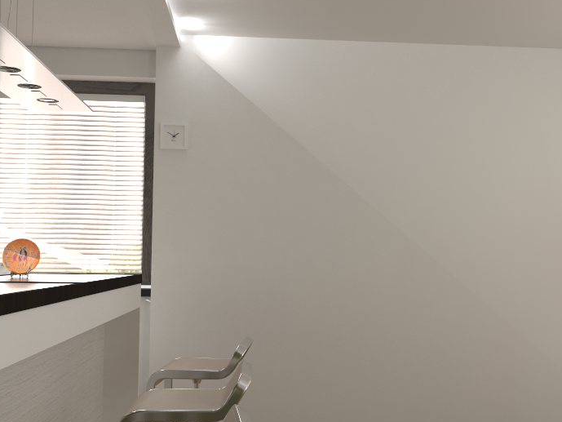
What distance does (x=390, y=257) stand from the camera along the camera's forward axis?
4949mm

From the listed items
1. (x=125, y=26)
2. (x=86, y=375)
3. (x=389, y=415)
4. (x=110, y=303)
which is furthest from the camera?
(x=389, y=415)

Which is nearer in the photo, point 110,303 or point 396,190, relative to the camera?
point 110,303

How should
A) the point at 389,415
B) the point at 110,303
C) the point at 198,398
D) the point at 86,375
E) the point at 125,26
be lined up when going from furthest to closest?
1. the point at 389,415
2. the point at 125,26
3. the point at 86,375
4. the point at 110,303
5. the point at 198,398

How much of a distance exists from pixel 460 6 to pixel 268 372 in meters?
2.64

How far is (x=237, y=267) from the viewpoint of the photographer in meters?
4.90

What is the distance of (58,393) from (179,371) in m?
0.57

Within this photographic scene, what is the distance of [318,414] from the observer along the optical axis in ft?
16.0

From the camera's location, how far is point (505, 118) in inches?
199

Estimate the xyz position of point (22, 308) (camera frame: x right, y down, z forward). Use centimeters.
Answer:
(-73, 28, 207)

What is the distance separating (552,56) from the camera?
5.09 meters

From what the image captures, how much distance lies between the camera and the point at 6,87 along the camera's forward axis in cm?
330

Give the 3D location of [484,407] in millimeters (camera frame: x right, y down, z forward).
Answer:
(1406, 1355, 4911)

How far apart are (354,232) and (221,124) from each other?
117 cm

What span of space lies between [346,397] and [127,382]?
58.8 inches

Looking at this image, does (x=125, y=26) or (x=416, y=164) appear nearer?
(x=125, y=26)

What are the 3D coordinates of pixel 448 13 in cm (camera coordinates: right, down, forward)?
(103, -121, 444)

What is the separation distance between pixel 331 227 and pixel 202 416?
2726mm

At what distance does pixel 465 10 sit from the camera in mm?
4372

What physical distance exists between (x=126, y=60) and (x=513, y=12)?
258cm

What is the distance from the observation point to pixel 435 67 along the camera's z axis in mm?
5052

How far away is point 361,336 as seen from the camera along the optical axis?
193 inches

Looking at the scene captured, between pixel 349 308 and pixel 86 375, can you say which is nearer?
pixel 86 375
